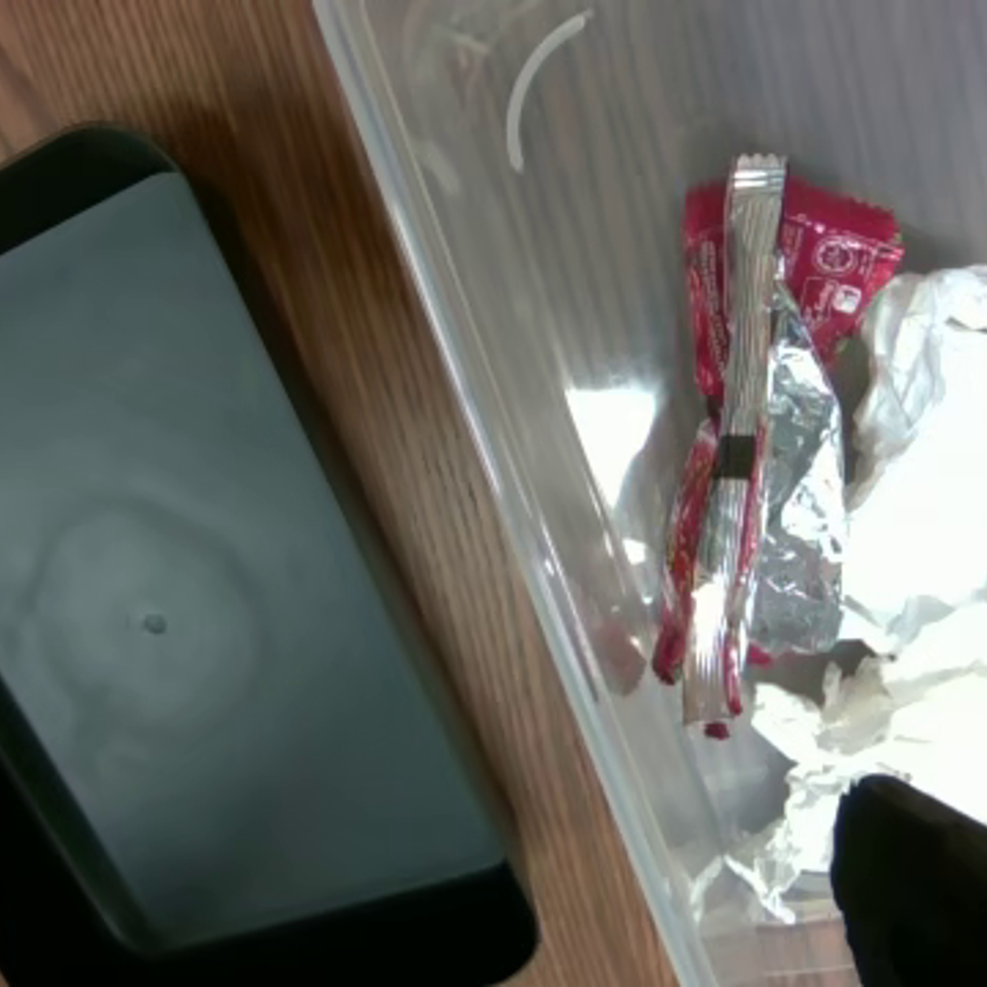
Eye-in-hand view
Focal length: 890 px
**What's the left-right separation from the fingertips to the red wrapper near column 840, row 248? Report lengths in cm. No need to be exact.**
10 centimeters to the right

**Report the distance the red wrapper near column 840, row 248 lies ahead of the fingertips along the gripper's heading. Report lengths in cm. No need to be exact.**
Around 13 centimeters

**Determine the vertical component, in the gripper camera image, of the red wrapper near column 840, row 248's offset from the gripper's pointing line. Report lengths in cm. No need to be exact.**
3 centimeters up

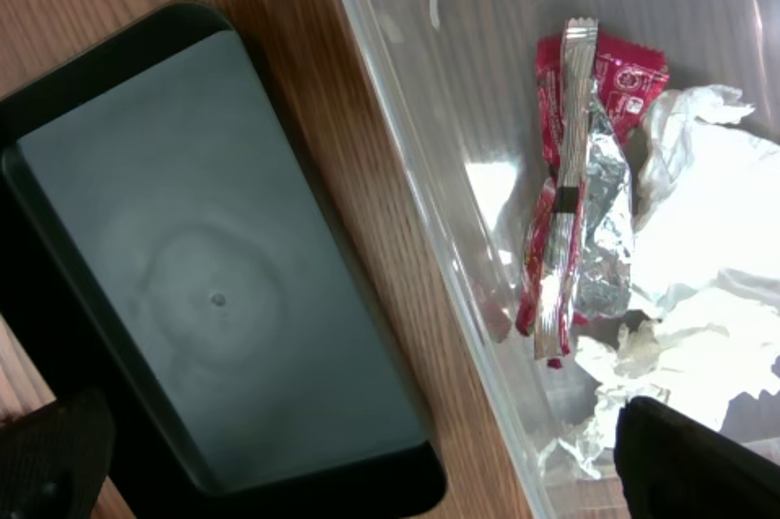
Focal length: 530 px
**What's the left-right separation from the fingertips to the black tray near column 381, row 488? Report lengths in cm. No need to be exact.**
1 centimeter to the right

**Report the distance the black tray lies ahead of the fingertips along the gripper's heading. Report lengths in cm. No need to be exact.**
Around 14 centimeters

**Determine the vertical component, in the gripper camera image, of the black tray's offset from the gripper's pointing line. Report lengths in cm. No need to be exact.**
20 centimeters down

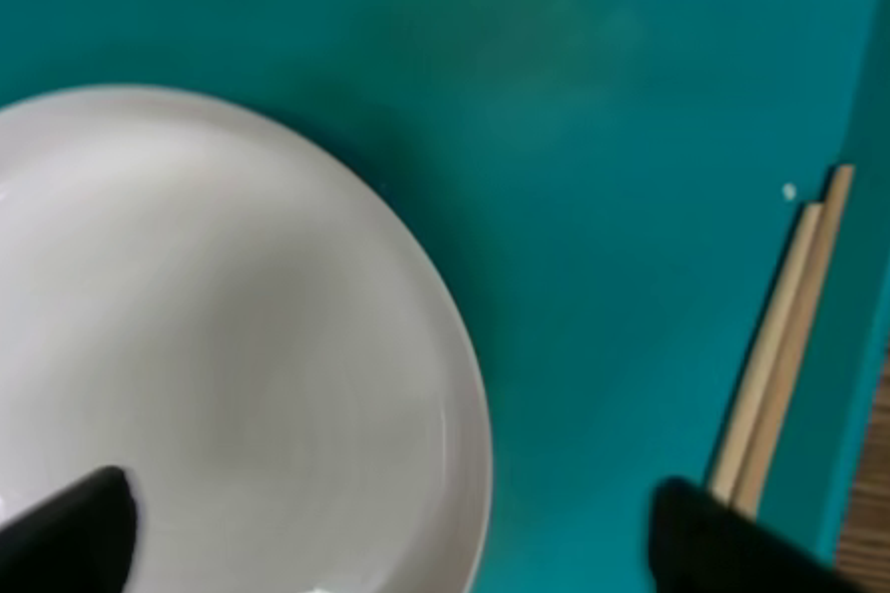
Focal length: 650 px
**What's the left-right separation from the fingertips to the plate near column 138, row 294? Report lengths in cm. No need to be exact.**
7 centimeters to the left

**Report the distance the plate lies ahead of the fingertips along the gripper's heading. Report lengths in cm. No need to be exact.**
Around 9 centimeters

